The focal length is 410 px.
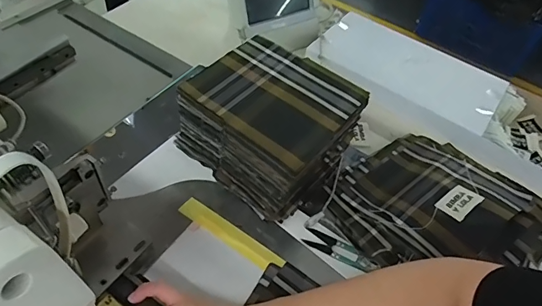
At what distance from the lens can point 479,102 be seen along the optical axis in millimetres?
704

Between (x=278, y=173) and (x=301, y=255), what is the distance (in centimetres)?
12.0

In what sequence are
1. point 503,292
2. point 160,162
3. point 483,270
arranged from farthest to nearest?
point 160,162
point 483,270
point 503,292

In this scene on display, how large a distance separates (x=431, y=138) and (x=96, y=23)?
1.955ft

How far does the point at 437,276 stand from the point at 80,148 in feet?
1.469

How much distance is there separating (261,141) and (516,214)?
1.020ft

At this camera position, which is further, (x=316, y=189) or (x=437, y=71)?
(x=437, y=71)

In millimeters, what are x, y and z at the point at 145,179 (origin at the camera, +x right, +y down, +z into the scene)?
(-158, 34, 516)

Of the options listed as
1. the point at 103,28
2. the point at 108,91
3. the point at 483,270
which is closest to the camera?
the point at 483,270

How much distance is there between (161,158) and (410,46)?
0.474m

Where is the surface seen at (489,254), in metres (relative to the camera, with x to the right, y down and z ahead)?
(0.245, 0.114, 0.461)

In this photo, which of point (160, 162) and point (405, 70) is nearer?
point (160, 162)

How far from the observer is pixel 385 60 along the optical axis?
2.515 feet

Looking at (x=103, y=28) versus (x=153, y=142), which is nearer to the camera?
(x=153, y=142)

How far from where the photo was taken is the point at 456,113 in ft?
2.441

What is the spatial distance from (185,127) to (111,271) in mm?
183

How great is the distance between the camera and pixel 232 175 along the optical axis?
490 millimetres

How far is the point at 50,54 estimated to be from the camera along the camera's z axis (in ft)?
1.871

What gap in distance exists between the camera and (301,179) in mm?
451

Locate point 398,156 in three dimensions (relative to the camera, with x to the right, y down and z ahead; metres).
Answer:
(0.177, 0.005, 0.569)

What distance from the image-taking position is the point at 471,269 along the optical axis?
1.255 feet

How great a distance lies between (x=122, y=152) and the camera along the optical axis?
1.760ft

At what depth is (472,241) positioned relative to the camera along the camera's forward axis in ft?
1.522
